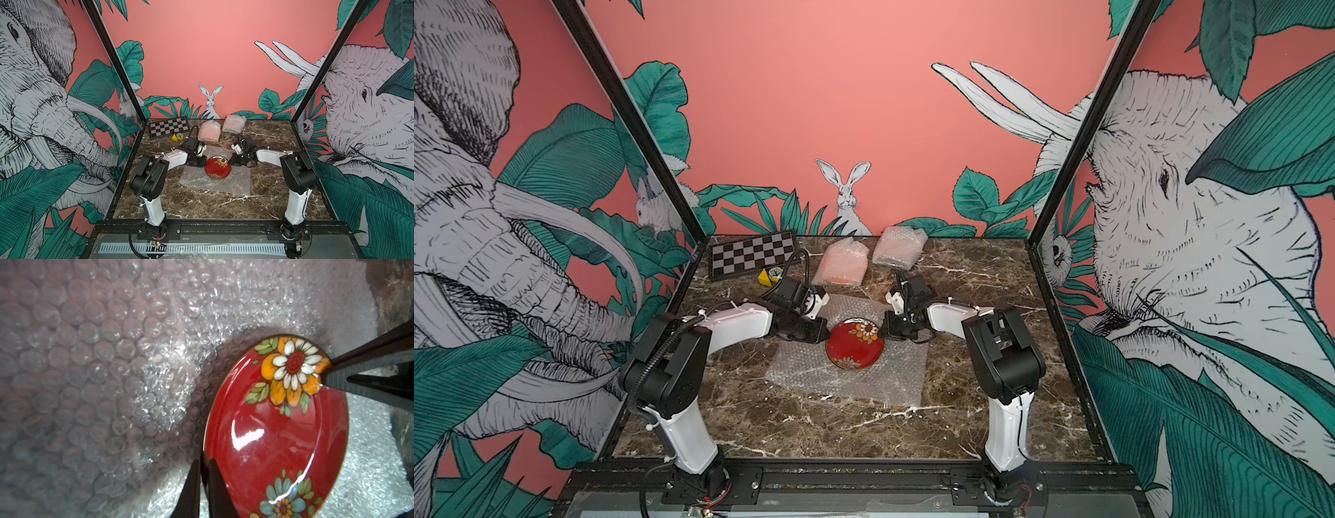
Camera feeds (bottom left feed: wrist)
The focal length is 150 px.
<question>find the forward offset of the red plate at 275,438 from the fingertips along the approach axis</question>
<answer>About 3.4 centimeters</answer>
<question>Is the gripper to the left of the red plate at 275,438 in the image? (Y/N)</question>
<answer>Y</answer>
